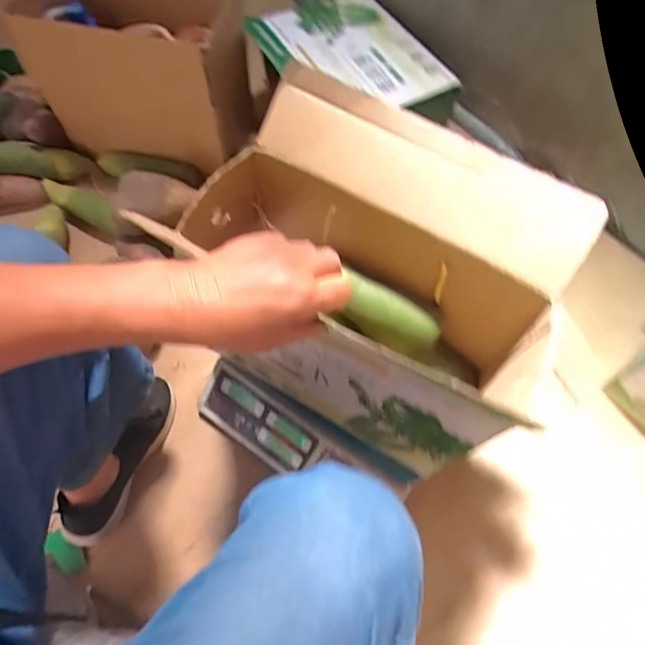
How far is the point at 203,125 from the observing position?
109.8 centimetres

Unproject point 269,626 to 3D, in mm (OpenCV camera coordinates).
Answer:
(-27, 155, 235)

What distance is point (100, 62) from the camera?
85.8cm

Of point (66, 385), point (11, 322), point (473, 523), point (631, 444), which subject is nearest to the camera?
point (11, 322)

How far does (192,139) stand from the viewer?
3.843ft

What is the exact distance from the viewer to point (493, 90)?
1.05 m

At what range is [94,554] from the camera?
641 mm

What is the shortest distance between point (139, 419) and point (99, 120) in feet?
2.69

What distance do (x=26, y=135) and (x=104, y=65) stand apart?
0.20 meters

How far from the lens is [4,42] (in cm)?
91.7

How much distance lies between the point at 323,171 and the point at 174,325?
1.024 ft

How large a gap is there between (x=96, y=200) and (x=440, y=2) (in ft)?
2.94

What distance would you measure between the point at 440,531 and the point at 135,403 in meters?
0.47

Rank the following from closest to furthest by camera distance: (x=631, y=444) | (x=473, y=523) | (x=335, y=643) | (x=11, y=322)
(x=335, y=643) < (x=11, y=322) < (x=473, y=523) < (x=631, y=444)

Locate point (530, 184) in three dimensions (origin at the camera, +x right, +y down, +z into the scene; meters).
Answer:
(0.200, -0.133, 0.442)

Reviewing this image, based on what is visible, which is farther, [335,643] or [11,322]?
[11,322]

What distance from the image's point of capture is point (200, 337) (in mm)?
288

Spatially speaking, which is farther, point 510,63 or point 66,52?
point 510,63

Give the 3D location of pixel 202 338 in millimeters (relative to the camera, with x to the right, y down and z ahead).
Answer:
(-75, 10, 289)

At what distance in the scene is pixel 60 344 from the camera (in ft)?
0.89

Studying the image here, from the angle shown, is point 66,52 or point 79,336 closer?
point 79,336

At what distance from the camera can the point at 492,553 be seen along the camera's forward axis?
2.153 ft

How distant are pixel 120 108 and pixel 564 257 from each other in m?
1.00
